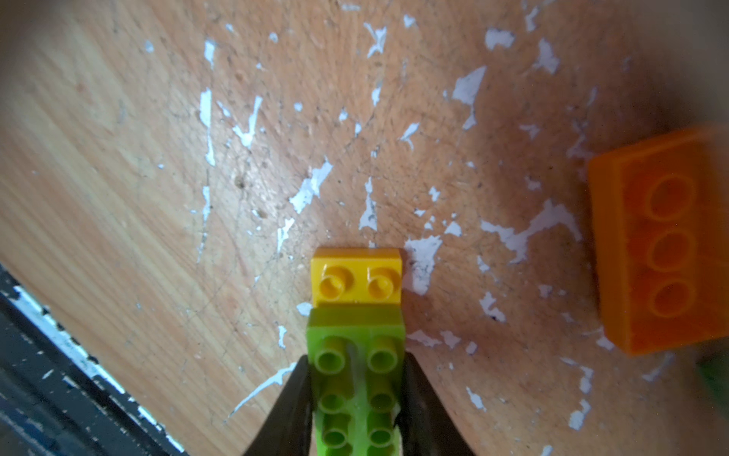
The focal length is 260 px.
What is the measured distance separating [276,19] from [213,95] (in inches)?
1.21

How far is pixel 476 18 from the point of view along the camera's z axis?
3.00 inches

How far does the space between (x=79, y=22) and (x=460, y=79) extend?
124 millimetres

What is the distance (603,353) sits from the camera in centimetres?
10.3

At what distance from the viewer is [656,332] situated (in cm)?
8.5

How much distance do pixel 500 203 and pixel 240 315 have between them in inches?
4.33

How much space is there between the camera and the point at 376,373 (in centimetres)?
8.1

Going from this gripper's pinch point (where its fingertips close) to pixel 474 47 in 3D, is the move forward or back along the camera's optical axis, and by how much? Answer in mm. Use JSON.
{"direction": "back", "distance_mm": 17}

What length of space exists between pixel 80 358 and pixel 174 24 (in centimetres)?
14.6

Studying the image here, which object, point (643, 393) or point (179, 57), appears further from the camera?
point (643, 393)

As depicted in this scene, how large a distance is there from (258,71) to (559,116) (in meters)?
0.098

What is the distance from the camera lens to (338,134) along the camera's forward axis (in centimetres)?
8.7

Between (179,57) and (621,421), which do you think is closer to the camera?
(179,57)

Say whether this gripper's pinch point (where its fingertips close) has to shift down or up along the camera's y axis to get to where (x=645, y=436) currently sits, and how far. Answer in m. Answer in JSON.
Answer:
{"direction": "down", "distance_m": 0.037}

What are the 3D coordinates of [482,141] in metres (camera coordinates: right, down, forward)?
(0.042, -0.025, 0.085)

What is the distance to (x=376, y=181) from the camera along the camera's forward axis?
0.295ft

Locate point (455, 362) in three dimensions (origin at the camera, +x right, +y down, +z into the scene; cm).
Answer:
(4.1, 5.5, 10.7)

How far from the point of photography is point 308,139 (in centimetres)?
8.8

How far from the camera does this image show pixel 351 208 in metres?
0.093

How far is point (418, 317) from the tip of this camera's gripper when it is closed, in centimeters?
2.9

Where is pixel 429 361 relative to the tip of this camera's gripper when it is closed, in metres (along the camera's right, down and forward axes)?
(0.030, 0.005, 0.013)

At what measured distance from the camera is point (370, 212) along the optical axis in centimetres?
9.3

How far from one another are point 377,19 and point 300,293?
0.304 ft

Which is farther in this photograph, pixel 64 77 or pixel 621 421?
pixel 621 421

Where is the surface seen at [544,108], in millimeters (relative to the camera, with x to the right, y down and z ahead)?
(60, -34, 81)
